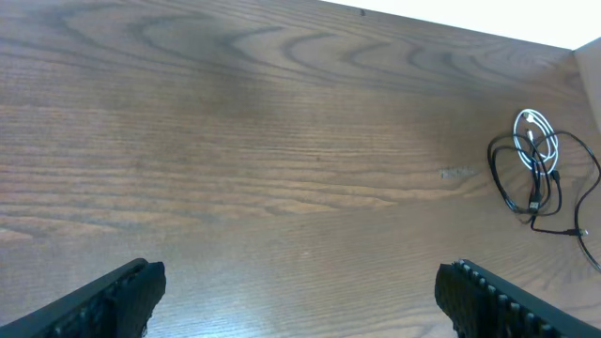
What's the distance to the spot at (576, 53) from the camera position?
=> 31.0 inches
Is the spot at (363, 159) further away from the camera than the spot at (110, 113)? (Y/N)
=> Y
Estimate the camera's range to the spot at (61, 45).
=> 14.0 inches
Could you estimate how much farther the spot at (252, 194) is from the camera than the spot at (109, 299)?
=> 12.7 inches
So how far away from us is the spot at (107, 209) in this picture?
=> 13.2 inches
For the log: distance between the spot at (109, 299) and the spot at (110, 113)?
=> 13.8 inches
